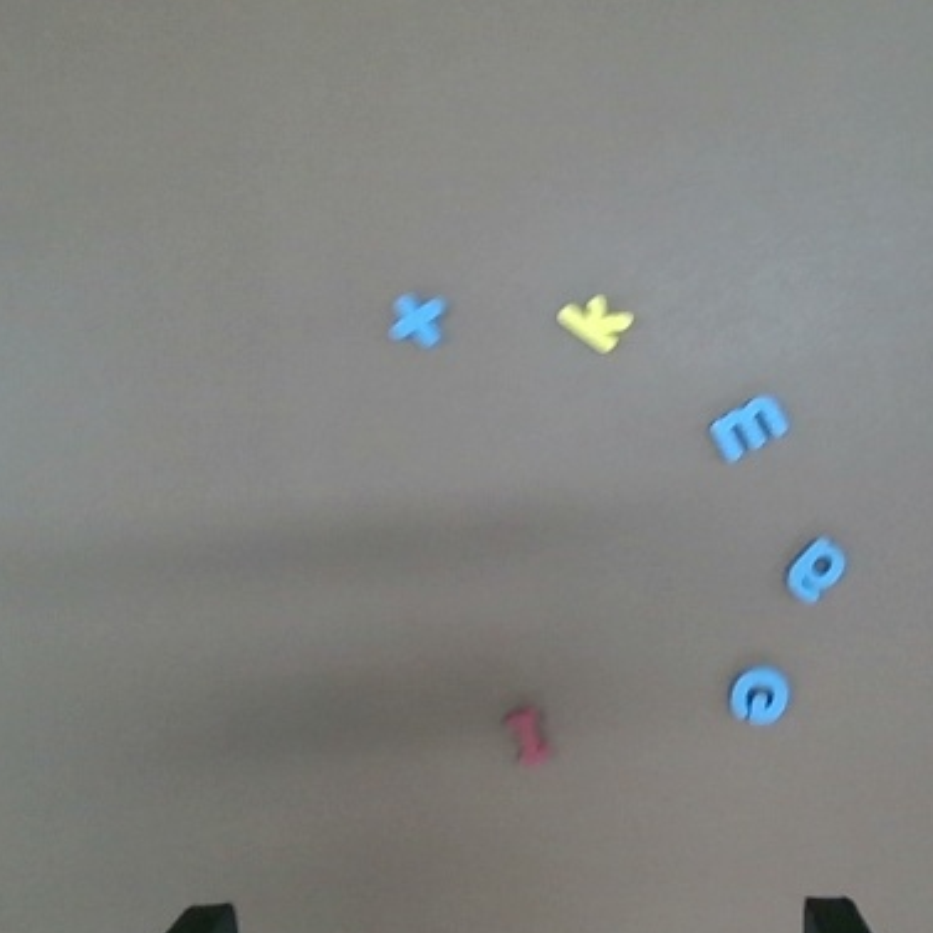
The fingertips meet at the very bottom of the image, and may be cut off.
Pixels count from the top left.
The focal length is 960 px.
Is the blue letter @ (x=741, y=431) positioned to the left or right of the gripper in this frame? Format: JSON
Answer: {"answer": "right"}
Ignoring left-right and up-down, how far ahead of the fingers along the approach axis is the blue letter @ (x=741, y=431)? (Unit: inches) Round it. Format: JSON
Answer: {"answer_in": 15}
